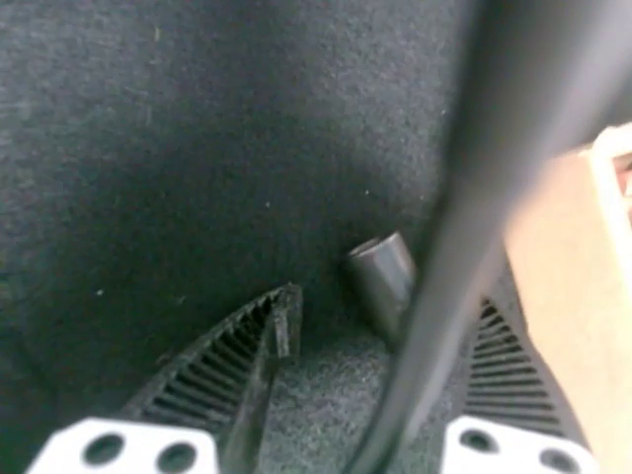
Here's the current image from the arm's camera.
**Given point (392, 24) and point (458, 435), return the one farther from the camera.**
Point (392, 24).

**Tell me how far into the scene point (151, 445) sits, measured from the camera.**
7.4 cm.

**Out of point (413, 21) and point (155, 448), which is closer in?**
Point (155, 448).

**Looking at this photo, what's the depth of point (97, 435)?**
7.5 cm.

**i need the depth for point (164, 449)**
7.4 cm.

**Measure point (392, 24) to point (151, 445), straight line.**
14.9 cm.

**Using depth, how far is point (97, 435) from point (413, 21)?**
15.8 cm.

